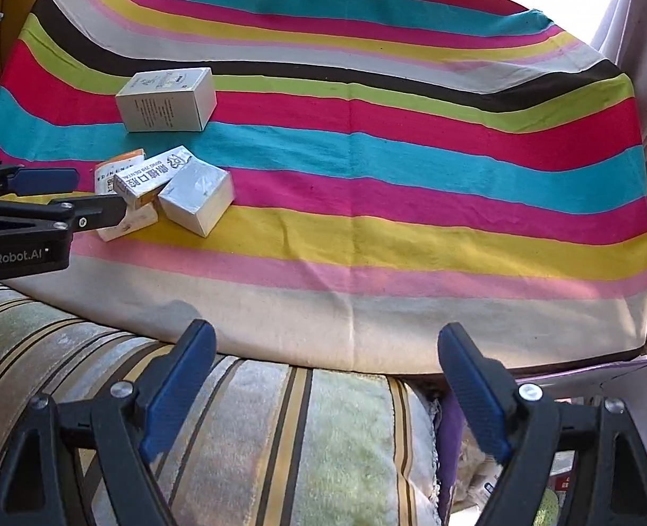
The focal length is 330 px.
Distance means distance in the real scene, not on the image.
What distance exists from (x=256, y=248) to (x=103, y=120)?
0.913 feet

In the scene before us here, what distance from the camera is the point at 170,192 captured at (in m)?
0.22

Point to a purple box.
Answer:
(641,382)

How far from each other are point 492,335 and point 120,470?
0.808 ft

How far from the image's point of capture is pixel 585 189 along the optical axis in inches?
11.88

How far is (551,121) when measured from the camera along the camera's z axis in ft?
1.09

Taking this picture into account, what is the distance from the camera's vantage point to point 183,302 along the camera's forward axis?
21.6 centimetres

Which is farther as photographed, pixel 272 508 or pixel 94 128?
pixel 94 128

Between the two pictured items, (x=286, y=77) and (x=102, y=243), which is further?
(x=286, y=77)

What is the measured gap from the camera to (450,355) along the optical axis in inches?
4.02

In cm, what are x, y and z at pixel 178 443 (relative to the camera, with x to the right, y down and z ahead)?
(-6.4, 8.1, 11.8)

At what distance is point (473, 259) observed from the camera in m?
0.26

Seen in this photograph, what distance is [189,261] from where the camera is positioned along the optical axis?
0.23m

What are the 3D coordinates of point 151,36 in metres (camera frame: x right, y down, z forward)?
(-0.285, -0.359, 0.380)

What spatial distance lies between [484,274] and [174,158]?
0.28 meters

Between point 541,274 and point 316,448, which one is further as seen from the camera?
point 541,274

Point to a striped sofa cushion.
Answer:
[243,435]

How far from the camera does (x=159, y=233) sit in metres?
0.24

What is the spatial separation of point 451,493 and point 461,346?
14.5 centimetres
